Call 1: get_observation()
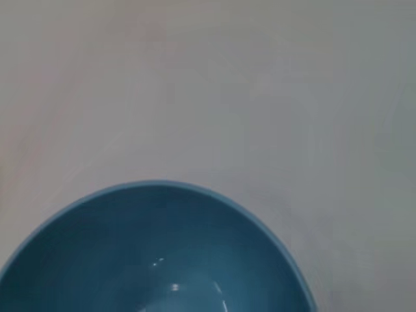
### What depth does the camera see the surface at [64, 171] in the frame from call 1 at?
28.5 centimetres.

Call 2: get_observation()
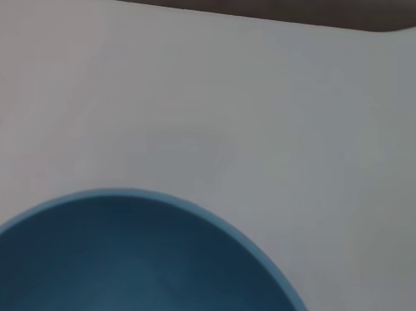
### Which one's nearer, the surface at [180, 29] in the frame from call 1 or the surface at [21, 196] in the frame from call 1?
The surface at [21, 196] in the frame from call 1.

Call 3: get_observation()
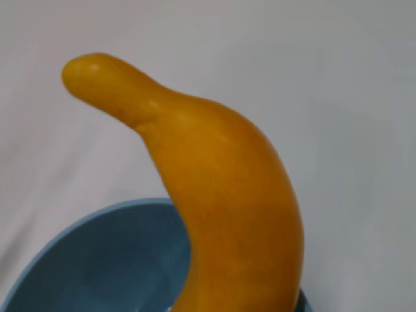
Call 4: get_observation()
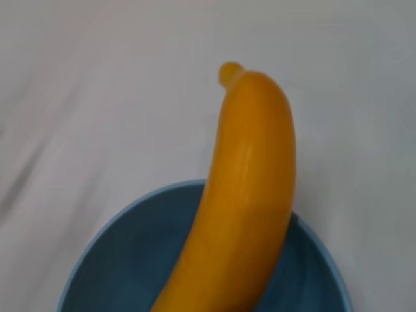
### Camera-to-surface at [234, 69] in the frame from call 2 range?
43.9 centimetres.

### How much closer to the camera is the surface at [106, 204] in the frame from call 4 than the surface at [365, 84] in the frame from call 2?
9.5 centimetres.

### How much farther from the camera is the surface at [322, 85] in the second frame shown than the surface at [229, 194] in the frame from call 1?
15.5 centimetres.

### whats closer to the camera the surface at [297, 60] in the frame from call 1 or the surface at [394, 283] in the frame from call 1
The surface at [394, 283] in the frame from call 1.

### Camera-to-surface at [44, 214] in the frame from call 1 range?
27.1 centimetres.

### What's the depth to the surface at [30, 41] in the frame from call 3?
49.2 centimetres.

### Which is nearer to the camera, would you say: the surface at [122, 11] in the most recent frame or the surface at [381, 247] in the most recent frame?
The surface at [381, 247] in the most recent frame.

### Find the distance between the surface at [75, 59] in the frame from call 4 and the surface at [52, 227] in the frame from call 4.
18.7 centimetres.

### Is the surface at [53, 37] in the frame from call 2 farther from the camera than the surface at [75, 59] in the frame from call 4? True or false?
True.

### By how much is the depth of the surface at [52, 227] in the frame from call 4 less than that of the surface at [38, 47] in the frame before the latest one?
15.7 centimetres.

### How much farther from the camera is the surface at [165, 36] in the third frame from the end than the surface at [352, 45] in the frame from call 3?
12.4 centimetres.

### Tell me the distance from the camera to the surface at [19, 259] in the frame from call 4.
32.3 centimetres.

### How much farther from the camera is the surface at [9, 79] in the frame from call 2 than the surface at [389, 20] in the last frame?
15.2 centimetres.

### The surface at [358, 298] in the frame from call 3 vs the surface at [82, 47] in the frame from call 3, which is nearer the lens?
The surface at [358, 298] in the frame from call 3.

